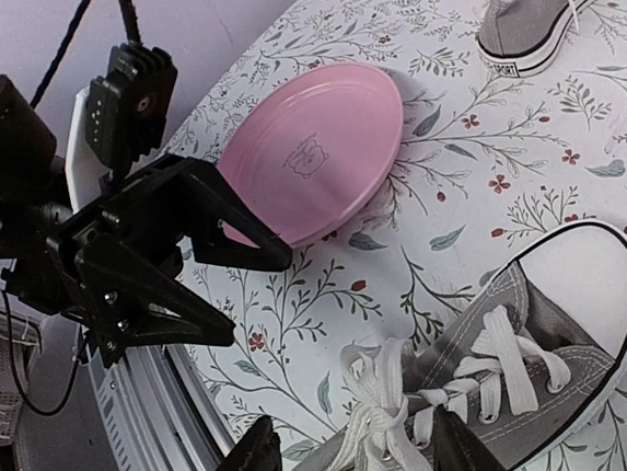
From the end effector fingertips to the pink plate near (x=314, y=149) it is 0.273 metres.
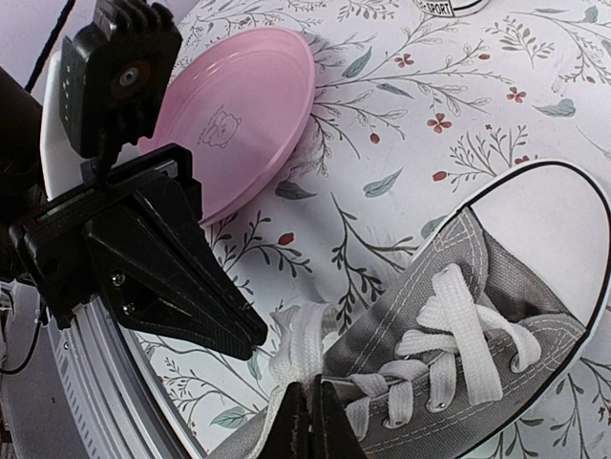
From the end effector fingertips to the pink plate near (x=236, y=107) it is 0.239 metres.
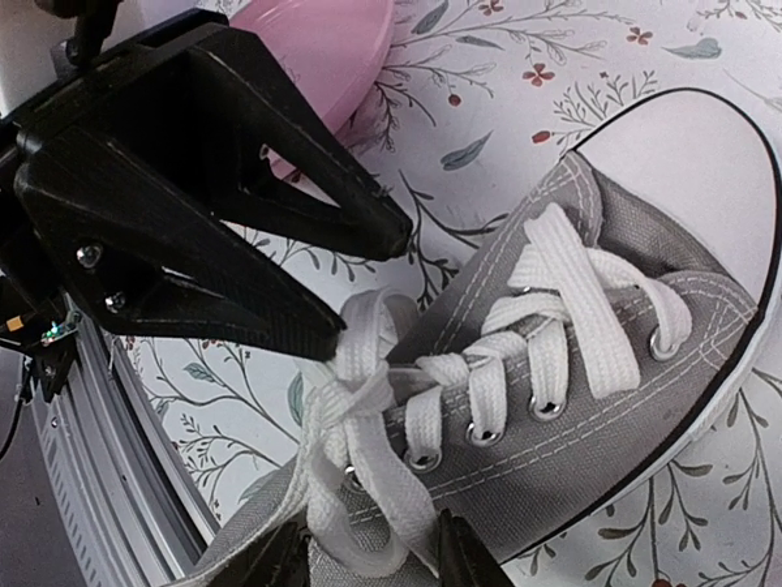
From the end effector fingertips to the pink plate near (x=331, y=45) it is 0.266 metres.
